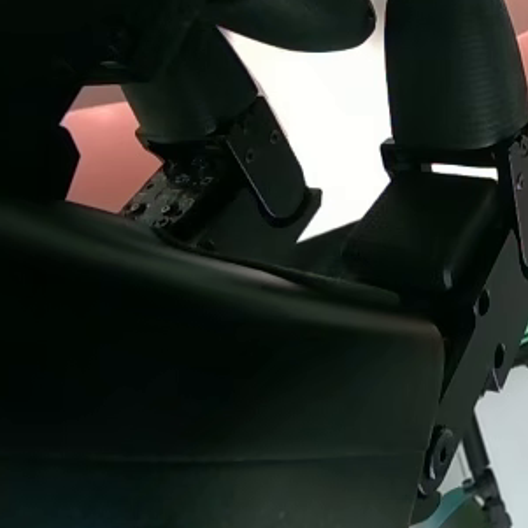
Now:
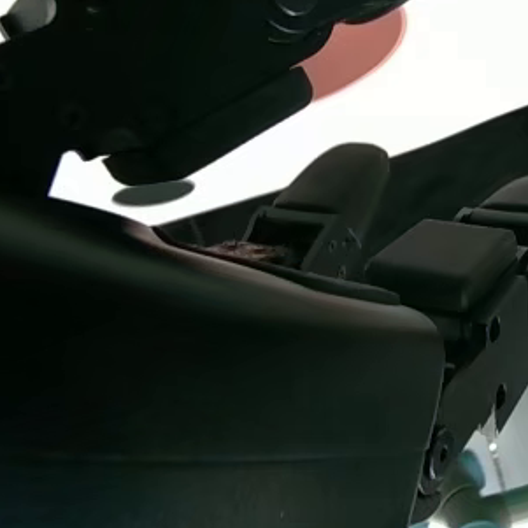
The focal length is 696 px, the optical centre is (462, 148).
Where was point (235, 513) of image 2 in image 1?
on the gripper
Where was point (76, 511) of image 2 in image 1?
on the gripper
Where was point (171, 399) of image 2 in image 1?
on the gripper
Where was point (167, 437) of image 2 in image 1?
on the gripper
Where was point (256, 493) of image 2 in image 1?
on the gripper
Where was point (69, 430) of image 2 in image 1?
on the gripper
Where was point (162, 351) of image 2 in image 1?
on the gripper
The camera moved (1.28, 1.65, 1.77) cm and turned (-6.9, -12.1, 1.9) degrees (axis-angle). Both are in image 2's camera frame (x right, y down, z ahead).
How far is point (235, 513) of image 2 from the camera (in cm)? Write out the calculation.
Same point in image 1: it moves with the camera, so can't triangulate
Depth by eye: about 6.8 cm
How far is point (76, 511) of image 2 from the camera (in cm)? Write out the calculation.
Same point in image 1: it moves with the camera, so can't triangulate
Depth by eye: about 5.6 cm
